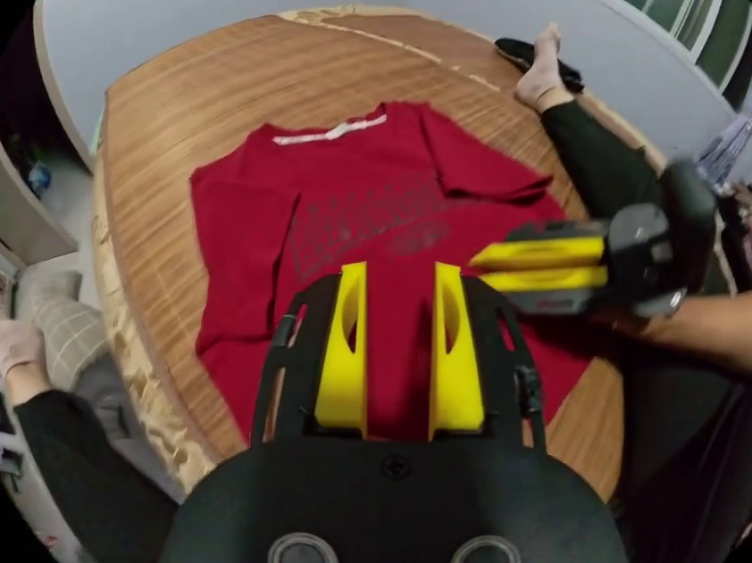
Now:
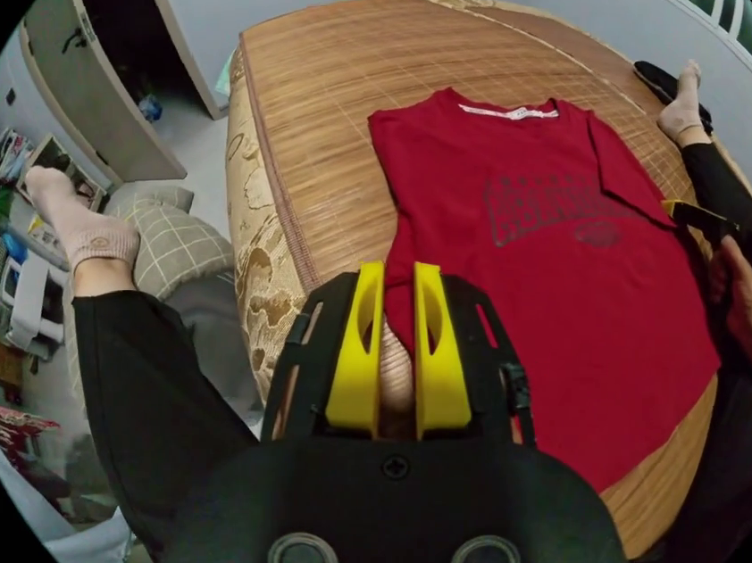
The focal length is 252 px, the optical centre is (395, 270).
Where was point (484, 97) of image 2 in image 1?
[308, 121]
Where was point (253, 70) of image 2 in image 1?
[109, 137]
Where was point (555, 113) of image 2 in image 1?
[383, 118]
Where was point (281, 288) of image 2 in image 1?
[138, 365]
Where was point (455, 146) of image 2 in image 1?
[263, 188]
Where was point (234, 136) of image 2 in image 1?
[94, 217]
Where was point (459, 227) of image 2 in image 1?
[262, 273]
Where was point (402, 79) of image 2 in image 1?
[230, 122]
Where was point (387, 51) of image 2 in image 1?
[224, 91]
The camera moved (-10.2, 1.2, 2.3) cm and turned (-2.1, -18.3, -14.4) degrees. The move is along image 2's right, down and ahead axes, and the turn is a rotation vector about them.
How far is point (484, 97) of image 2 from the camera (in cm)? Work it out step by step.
Same point in image 1: (308, 121)
Lens distortion: too large to triangulate
Depth ≈ 32.6 cm
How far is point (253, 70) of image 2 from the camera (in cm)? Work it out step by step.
Same point in image 1: (109, 137)
Lens distortion: too large to triangulate
Depth ≈ 40.6 cm
